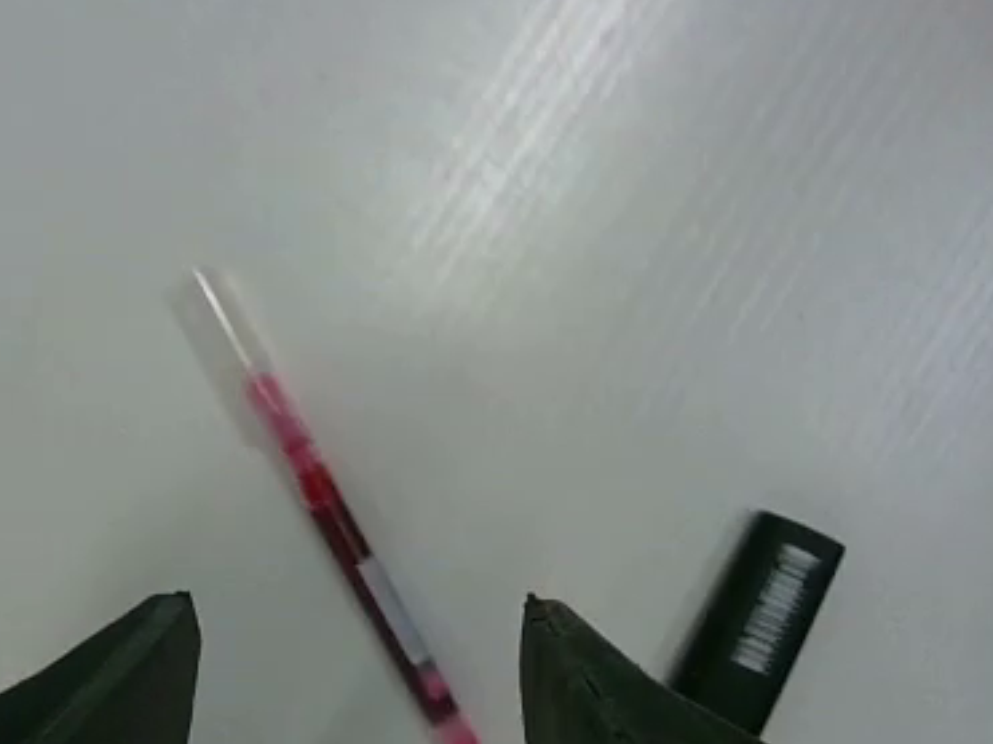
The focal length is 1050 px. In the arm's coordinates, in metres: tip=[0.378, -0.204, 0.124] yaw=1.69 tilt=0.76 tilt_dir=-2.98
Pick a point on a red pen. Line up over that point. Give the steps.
Red pen: pixel (263, 394)
Going straight down, the gripper lands at: (385, 510)
Error right in the picture ≈ -0.031 m
Error up in the picture ≈ 0.029 m
Picture right, in the arm's axes = (cos(yaw), sin(yaw)) = (cos(1.69), sin(1.69)) = (-0.119, 0.993)
Picture up, in the arm's axes = (-sin(yaw), cos(yaw)) = (-0.993, -0.119)
Move = error right × picture right + error up × picture up = -0.031 × (-0.119, 0.993) + 0.029 × (-0.993, -0.119) = (-0.025, -0.034) m
New position = tip + move = (0.378, -0.204) + (-0.025, -0.034) = (0.353, -0.238) m
Distance to move = √((-0.025)² + (-0.034)²) = 0.042 m
Lined up before the move (within 0.02 m)? 0.042 ≥ 0.02, so no
